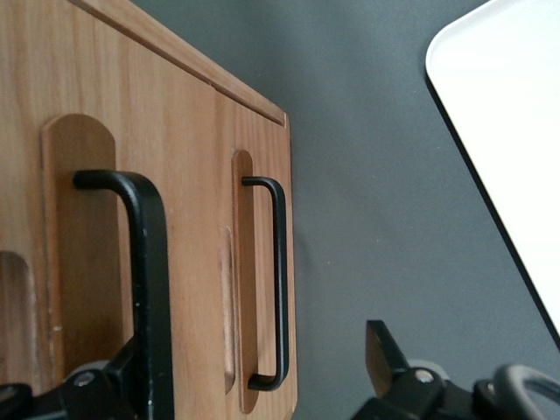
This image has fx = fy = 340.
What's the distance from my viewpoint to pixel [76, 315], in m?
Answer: It's about 0.129 m away.
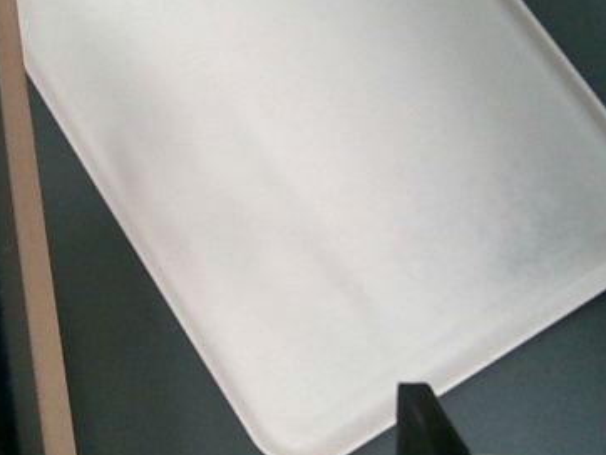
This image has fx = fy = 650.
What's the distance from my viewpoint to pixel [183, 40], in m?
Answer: It's about 0.398 m away.
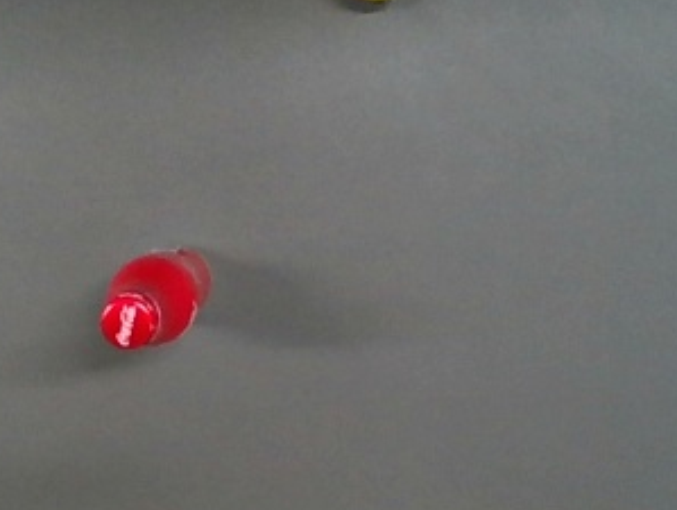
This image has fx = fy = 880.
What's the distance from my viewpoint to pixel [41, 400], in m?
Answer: It's about 0.606 m away.
